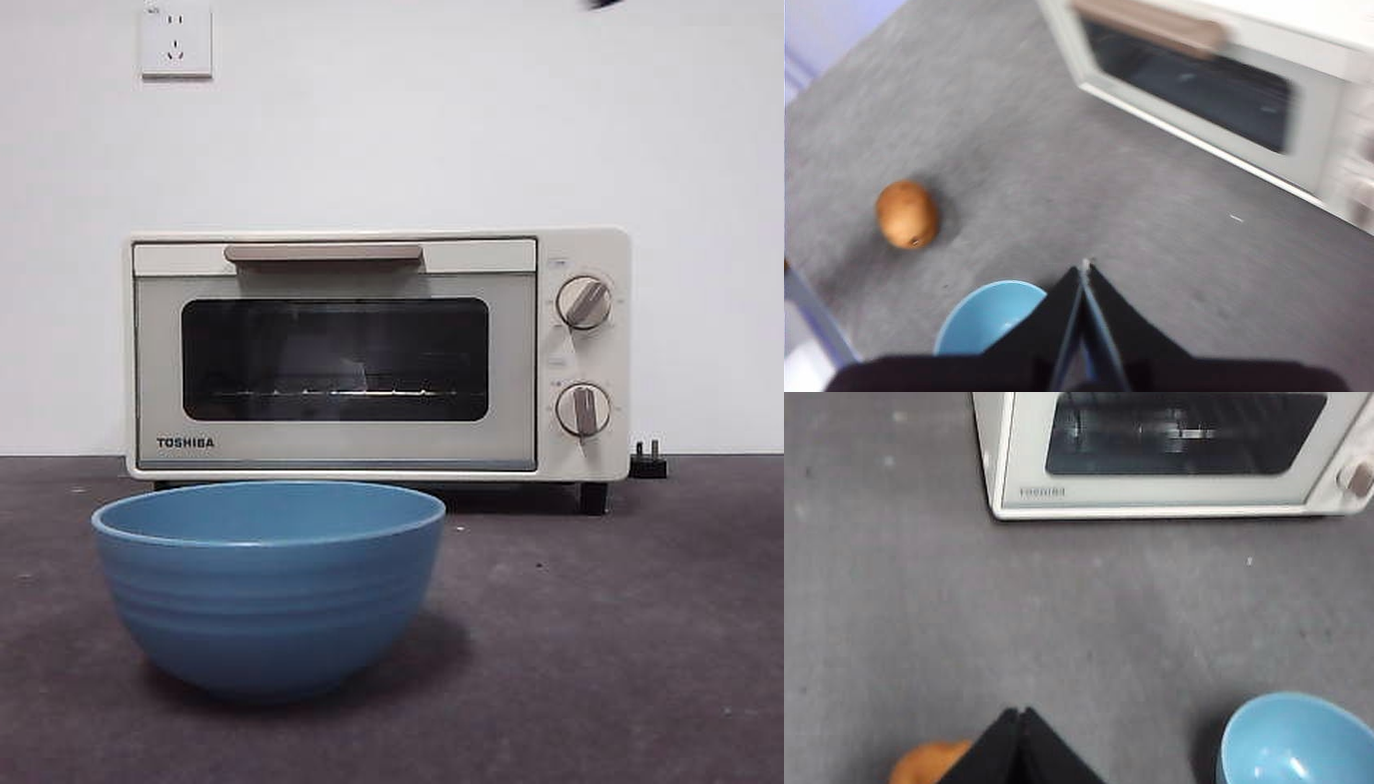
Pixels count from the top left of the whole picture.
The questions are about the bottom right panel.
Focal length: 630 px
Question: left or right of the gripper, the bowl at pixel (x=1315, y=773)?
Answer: right

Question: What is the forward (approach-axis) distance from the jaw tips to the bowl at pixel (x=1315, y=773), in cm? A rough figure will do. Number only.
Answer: 27

